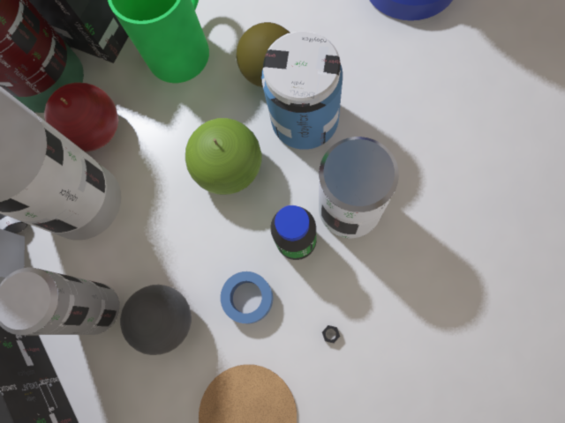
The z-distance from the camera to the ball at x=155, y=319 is 45 cm.
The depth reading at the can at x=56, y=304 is 39 cm.
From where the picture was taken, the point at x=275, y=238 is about 46 cm away.
